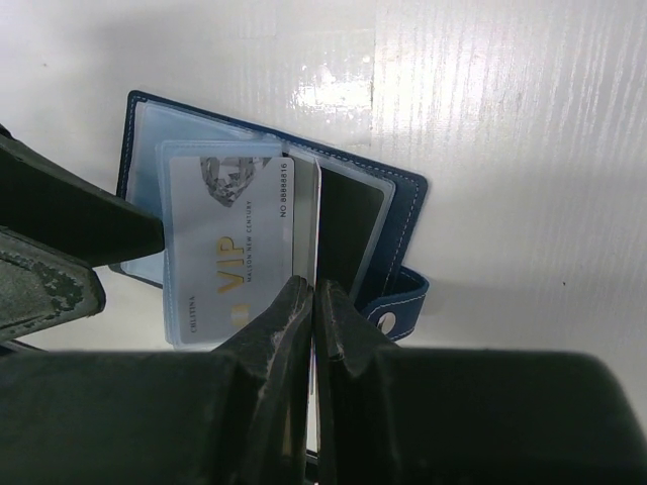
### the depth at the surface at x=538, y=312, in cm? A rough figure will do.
17 centimeters.

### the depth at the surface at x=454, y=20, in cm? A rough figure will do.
16 centimeters.

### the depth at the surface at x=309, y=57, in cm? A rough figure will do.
18 centimeters.

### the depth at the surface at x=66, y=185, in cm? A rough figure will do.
15 centimeters.

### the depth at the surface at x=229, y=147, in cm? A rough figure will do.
18 centimeters.

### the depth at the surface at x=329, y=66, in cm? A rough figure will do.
18 centimeters.

